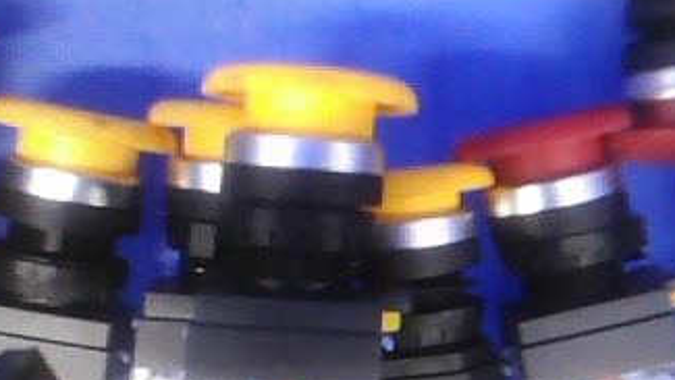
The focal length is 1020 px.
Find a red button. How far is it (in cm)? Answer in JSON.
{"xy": [553, 148], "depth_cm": 20.1}
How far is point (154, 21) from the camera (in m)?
0.23
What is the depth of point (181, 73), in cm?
22.7
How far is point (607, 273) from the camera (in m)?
0.20
